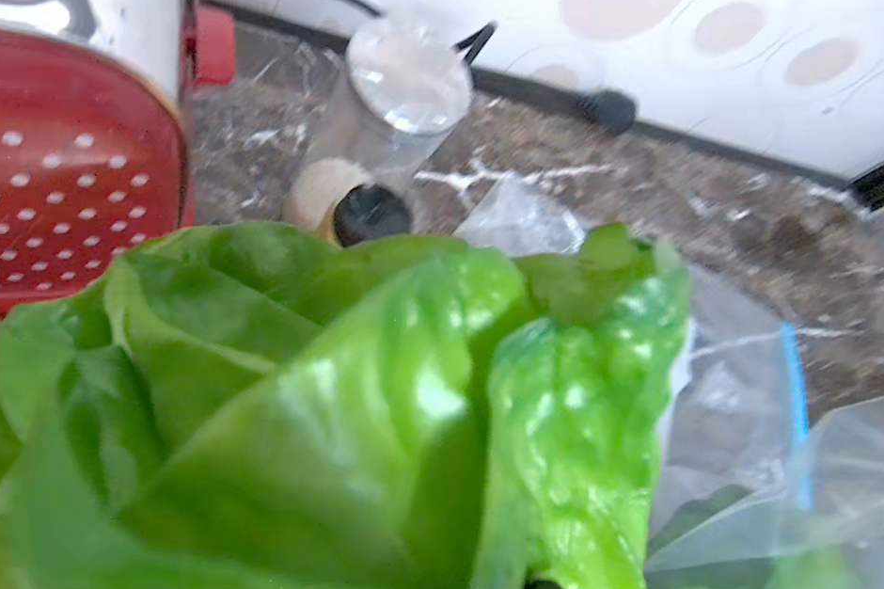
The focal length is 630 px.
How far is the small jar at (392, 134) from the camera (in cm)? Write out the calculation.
Actual size: about 6.2 cm
Opposite edges: (326, 107), (434, 151)
Size in pixels = sqrt((434 - 326)^2 + (151 - 107)^2) = 117 px
Distance = focal length * actual size / size in pixels = 630 * 6.2 / 117 = 33.4 cm
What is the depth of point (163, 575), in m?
0.067
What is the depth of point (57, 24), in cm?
22.7
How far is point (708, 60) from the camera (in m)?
0.594
